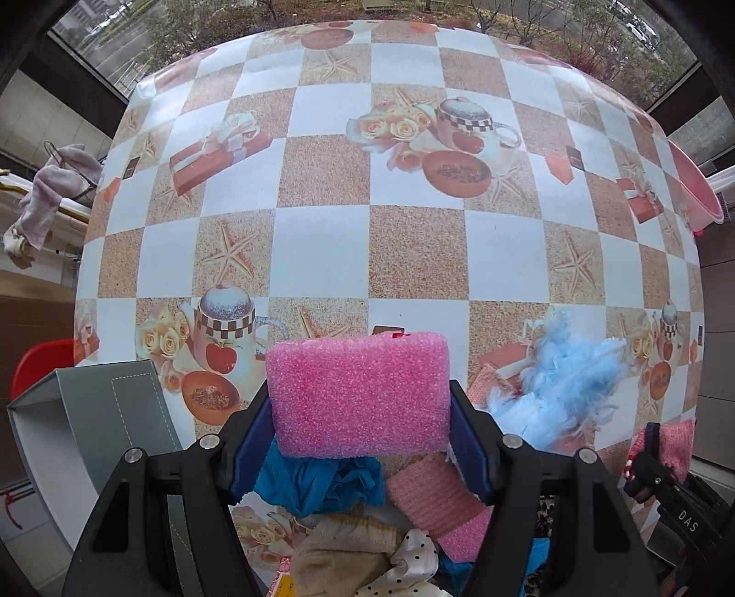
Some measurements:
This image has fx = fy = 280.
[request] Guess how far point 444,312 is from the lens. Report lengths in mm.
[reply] 174 mm
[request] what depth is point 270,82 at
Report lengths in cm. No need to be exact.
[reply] 19 cm
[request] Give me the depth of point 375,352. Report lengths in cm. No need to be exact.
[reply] 10 cm
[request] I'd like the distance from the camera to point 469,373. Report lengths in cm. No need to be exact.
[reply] 17 cm
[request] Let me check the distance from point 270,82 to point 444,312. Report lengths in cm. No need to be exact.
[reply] 25 cm
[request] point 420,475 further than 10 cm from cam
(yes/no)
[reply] yes
